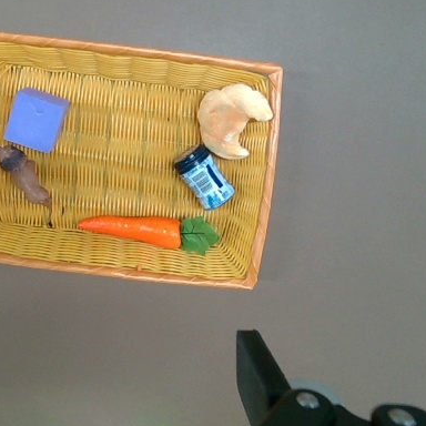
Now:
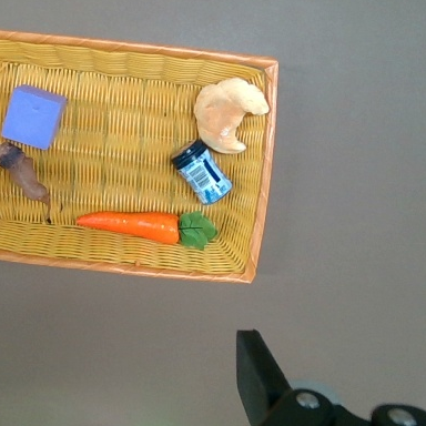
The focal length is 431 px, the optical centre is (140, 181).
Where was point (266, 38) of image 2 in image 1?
[270, 44]
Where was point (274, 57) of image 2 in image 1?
[278, 63]
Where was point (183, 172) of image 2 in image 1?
[186, 177]
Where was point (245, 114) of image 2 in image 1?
[249, 120]
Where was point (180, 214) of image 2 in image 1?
[182, 219]
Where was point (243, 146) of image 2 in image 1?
[246, 152]
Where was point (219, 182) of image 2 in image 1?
[221, 187]
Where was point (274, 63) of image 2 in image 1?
[278, 70]
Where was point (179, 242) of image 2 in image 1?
[180, 247]
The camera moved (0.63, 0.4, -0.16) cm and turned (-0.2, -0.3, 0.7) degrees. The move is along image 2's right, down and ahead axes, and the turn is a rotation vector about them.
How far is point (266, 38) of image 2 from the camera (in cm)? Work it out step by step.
Same point in image 1: (270, 44)
Lens distortion: small
Corrected for the turn = (270, 44) rotated by (0.2, 0.3, -0.7) degrees = (271, 41)
Disparity in x = 271 - 266 = 5 px, too small to triangulate
Estimated depth ≈ 55.0 cm
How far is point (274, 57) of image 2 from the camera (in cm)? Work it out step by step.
Same point in image 1: (278, 63)
Lens distortion: small
Corrected for the turn = (278, 63) rotated by (0.2, 0.3, -0.7) degrees = (279, 59)
Disparity in x = 279 - 274 = 5 px, too small to triangulate
Estimated depth ≈ 55.3 cm
